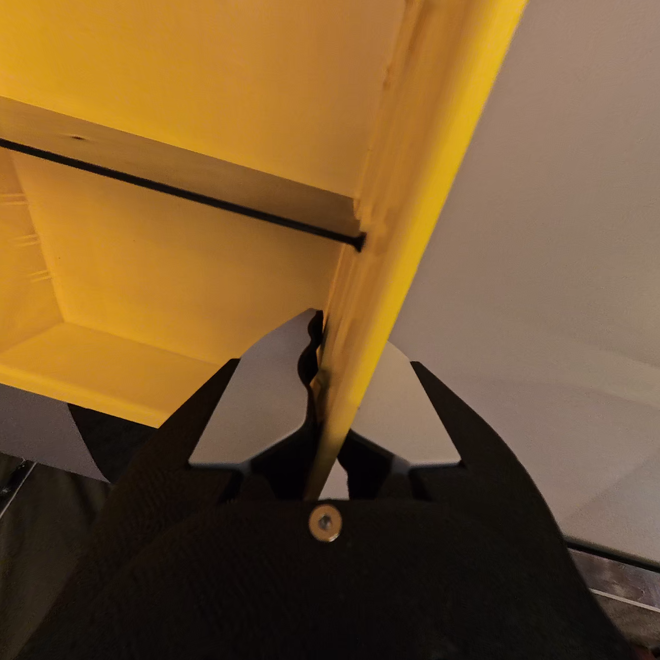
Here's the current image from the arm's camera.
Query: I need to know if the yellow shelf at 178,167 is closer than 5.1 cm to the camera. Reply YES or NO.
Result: NO
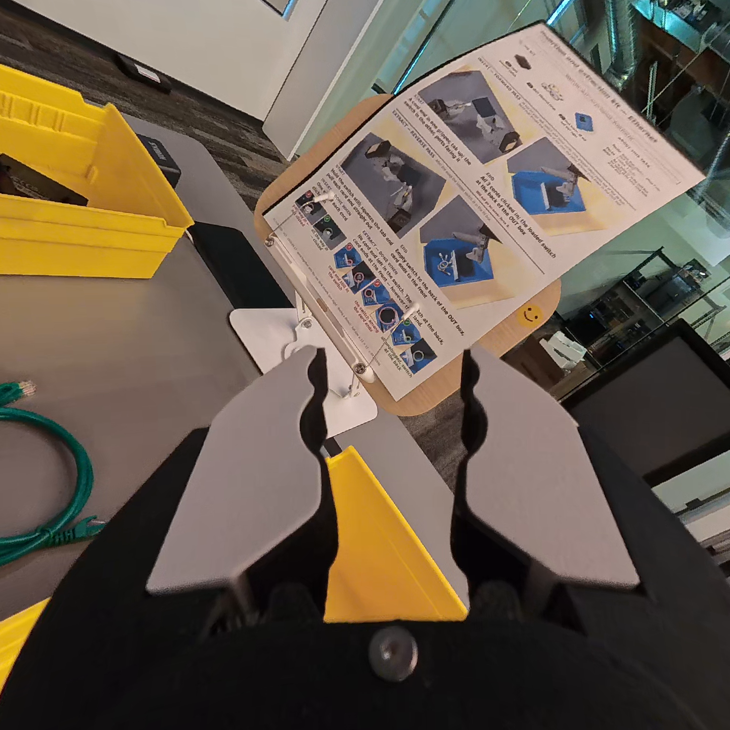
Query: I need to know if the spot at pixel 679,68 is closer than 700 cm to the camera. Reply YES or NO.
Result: YES
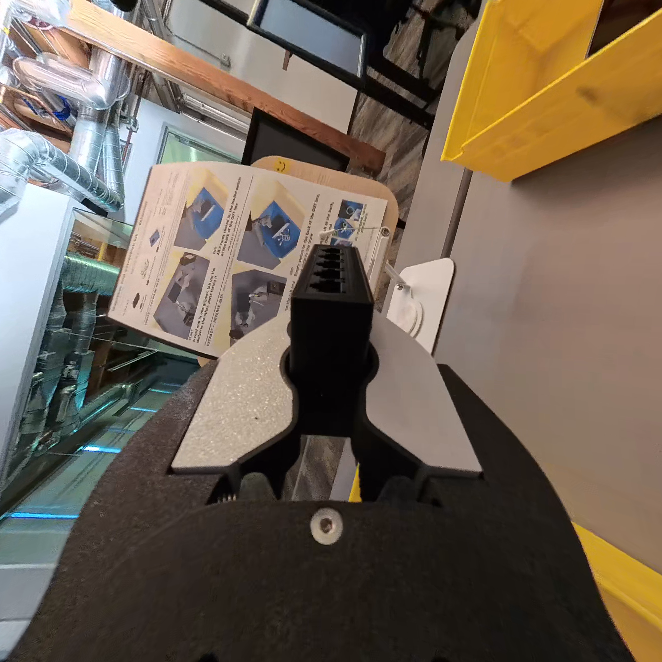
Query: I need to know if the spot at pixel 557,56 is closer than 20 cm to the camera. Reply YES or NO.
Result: NO
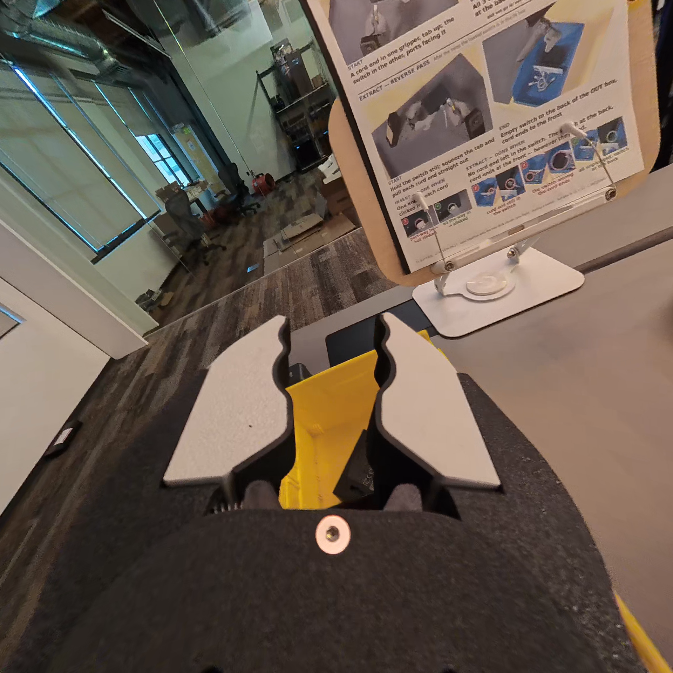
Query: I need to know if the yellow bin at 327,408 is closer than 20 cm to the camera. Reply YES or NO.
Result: NO
